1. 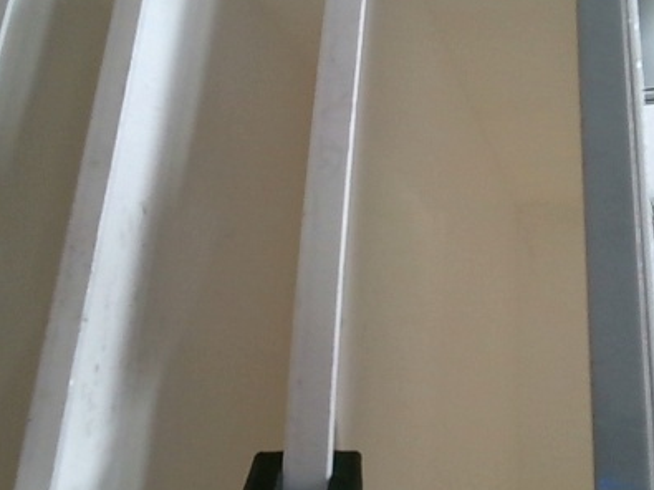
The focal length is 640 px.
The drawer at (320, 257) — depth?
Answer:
151 mm
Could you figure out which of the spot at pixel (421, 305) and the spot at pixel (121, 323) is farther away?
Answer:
the spot at pixel (421, 305)
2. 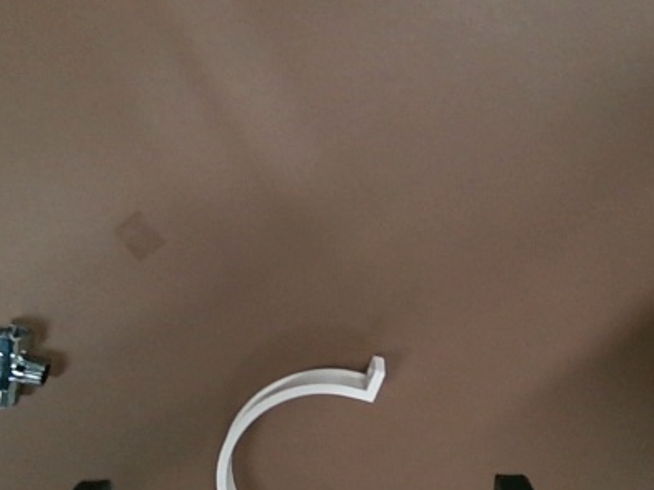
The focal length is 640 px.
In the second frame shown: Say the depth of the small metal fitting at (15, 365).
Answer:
459 mm
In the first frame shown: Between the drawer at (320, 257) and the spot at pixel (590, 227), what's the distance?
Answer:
60 mm
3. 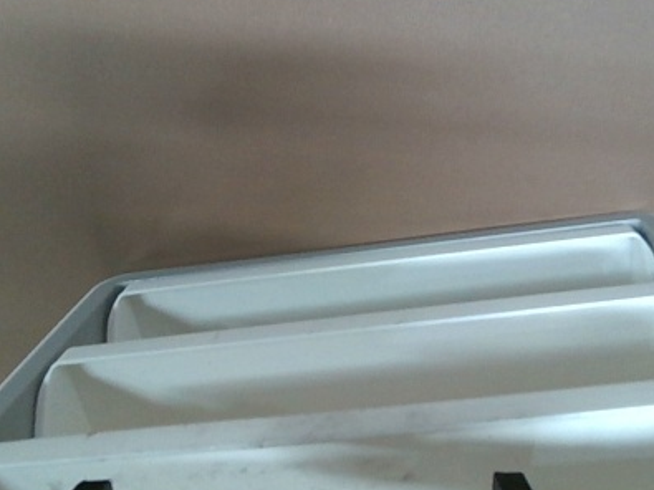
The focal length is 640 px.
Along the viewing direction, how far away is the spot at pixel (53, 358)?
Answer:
273 mm
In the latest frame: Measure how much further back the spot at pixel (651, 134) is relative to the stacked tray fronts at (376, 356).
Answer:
45 mm
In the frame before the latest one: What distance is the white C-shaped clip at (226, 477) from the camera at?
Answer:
477 mm
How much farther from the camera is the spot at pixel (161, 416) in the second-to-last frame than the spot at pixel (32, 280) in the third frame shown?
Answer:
135 mm
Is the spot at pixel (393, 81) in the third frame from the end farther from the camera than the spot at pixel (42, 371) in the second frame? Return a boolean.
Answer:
false
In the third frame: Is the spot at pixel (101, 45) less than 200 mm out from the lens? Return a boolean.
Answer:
false
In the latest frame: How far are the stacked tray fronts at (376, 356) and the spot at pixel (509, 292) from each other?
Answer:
85 mm
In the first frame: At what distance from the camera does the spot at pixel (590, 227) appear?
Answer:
126 mm
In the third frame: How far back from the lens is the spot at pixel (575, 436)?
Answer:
170 mm
